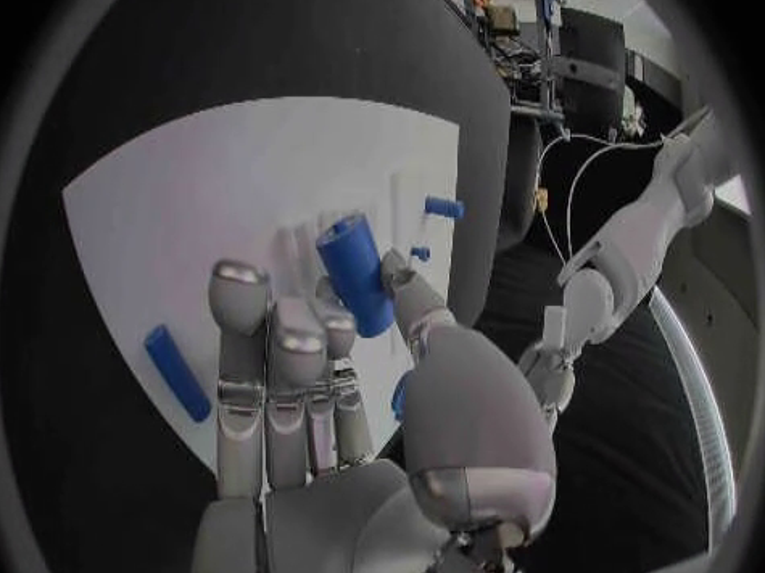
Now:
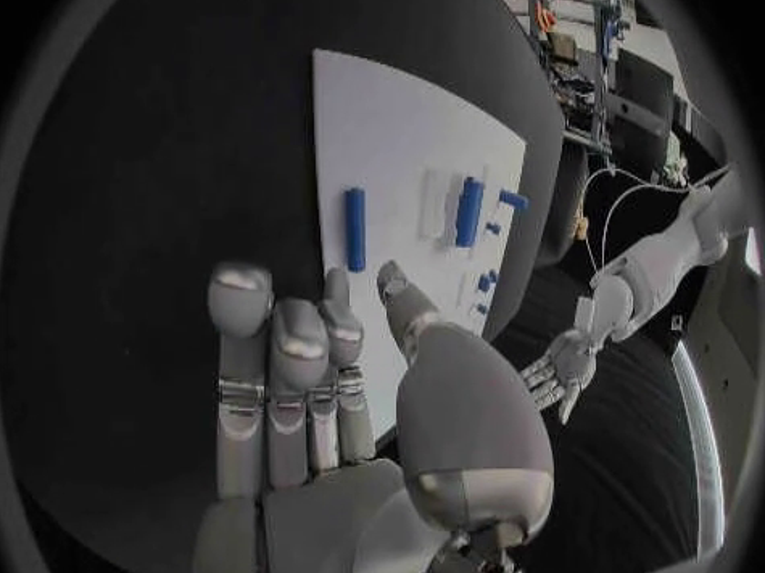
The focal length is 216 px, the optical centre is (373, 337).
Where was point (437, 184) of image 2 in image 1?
[306, 237]
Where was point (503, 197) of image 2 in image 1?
[431, 206]
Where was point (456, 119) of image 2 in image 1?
[322, 128]
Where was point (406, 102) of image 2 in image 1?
[213, 148]
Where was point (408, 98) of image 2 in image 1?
[216, 141]
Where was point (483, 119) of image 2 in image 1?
[379, 111]
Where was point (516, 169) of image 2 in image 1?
[451, 165]
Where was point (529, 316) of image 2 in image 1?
[499, 300]
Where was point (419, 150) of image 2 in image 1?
[257, 206]
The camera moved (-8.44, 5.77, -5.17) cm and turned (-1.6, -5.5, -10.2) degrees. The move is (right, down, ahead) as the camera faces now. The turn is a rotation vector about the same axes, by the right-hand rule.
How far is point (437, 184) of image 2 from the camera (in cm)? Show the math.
Same point in image 1: (306, 237)
Lens distortion: too large to triangulate
Depth ≈ 18.9 cm
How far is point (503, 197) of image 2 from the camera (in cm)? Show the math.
Same point in image 1: (431, 206)
Lens distortion: too large to triangulate
Depth ≈ 25.4 cm
